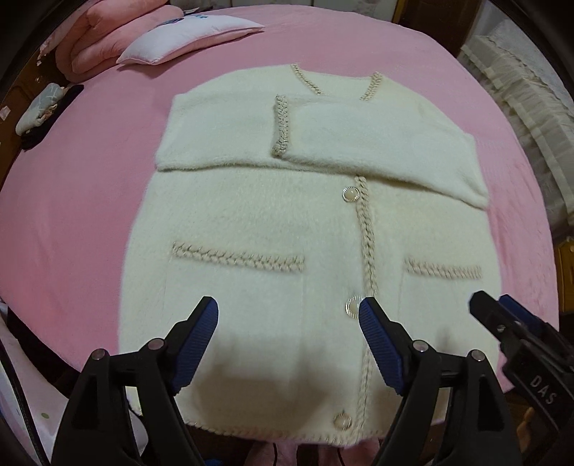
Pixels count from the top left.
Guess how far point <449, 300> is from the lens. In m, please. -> The range from the camera to point <449, 300> is 0.201 m.
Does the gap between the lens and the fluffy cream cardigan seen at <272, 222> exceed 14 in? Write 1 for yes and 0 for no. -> 0
